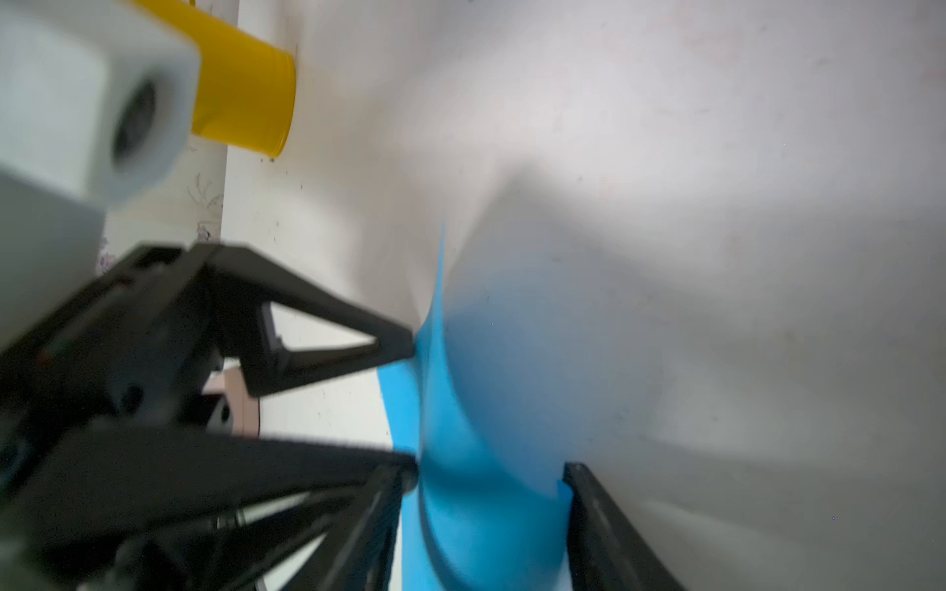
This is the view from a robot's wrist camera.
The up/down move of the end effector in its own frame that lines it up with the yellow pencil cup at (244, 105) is 9.5 cm up.
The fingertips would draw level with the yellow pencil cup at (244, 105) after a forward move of 24.3 cm.
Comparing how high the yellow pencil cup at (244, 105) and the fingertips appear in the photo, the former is higher.
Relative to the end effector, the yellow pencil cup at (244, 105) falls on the left.
